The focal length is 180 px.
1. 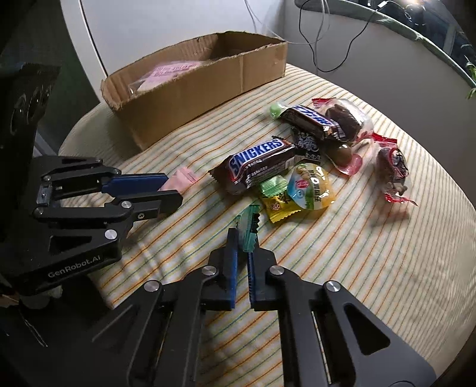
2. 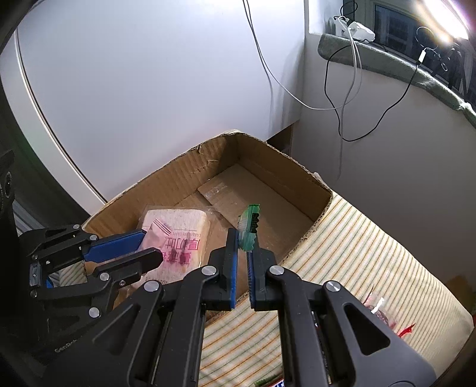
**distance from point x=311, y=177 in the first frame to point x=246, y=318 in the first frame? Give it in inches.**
4.5 inches

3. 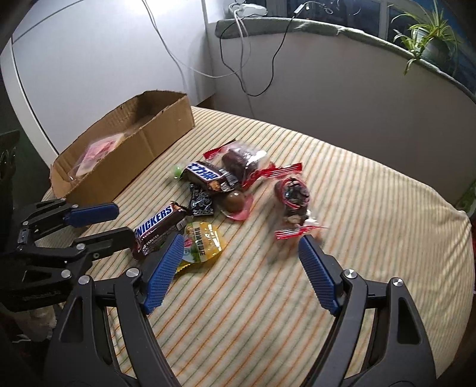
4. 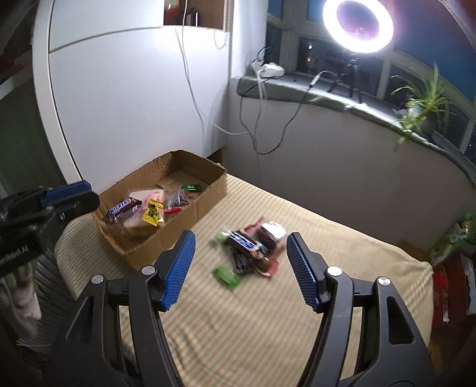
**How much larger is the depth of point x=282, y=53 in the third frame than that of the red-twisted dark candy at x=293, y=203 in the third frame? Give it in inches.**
10.9 inches

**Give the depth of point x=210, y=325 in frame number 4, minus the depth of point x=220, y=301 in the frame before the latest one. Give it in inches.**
2.5 inches

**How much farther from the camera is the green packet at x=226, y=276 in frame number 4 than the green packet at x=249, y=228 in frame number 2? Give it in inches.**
6.6 inches

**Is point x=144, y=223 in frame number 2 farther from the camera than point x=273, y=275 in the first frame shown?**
yep

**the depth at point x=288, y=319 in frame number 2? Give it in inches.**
2.0 inches

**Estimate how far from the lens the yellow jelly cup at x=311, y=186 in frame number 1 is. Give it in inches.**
5.3 inches

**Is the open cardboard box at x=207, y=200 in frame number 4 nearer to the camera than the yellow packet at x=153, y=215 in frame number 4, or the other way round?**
the yellow packet

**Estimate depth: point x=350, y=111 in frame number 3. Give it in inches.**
18.2 inches

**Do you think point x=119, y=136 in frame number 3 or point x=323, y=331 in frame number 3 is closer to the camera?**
point x=323, y=331 in frame number 3

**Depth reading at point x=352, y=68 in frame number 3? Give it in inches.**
14.3 inches

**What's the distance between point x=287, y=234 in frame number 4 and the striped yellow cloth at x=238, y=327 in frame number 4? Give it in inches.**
7.6 inches

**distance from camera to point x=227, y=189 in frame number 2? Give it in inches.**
10.1 inches

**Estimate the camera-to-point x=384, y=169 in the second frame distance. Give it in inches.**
16.6 inches

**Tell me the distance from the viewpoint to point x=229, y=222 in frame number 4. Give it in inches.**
13.8 inches

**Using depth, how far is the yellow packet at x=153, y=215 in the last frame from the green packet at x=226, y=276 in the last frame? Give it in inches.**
6.1 inches

